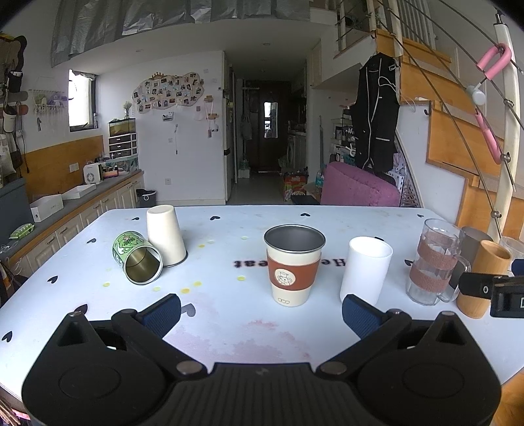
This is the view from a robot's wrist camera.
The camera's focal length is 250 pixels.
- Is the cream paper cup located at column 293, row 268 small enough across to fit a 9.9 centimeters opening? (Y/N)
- Y
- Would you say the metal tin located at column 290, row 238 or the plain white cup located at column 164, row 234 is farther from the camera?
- Looks like the plain white cup.
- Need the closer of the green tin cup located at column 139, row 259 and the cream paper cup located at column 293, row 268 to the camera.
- That would be the cream paper cup.
